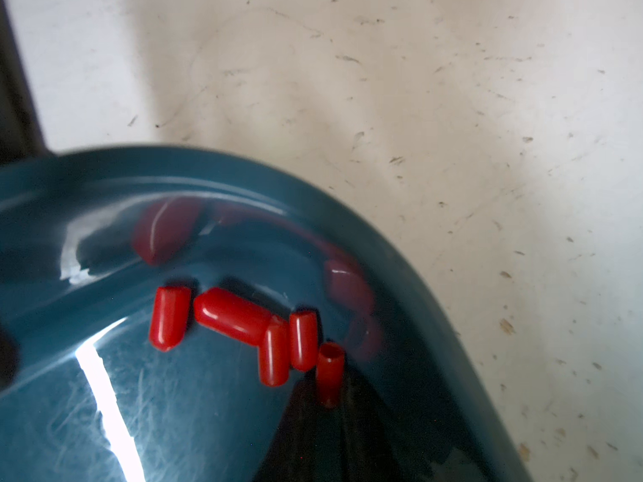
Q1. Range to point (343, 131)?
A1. That's 12 cm.

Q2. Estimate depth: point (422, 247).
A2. 12 cm, roughly.

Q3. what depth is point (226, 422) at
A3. Roughly 10 cm.

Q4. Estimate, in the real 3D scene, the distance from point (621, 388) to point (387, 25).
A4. Close to 19 cm.

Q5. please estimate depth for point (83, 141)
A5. Close to 10 cm.

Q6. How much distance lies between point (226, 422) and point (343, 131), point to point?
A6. Estimated: 11 cm.

